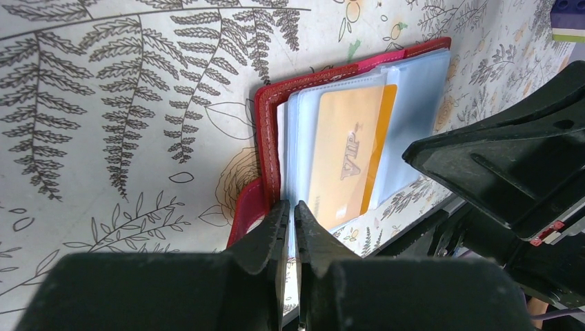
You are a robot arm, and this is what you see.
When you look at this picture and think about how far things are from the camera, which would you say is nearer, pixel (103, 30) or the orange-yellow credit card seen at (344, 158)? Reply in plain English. It looks like pixel (103, 30) is nearer.
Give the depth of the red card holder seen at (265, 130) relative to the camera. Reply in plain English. Its depth is about 122 mm.
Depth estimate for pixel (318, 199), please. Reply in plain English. Looks like 158 mm.
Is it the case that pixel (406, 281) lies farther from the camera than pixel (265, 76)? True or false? False.
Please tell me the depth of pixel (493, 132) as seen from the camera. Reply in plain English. 165 mm or so.
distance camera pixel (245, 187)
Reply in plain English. Looks like 132 mm.
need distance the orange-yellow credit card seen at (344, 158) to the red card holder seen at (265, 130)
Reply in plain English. I'd say 54 mm.
